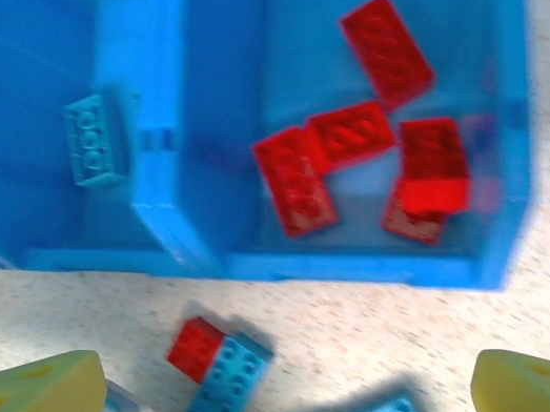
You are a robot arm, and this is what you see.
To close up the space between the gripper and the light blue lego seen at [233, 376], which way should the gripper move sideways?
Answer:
left
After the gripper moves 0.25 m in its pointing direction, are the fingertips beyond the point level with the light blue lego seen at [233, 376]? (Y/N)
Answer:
Y
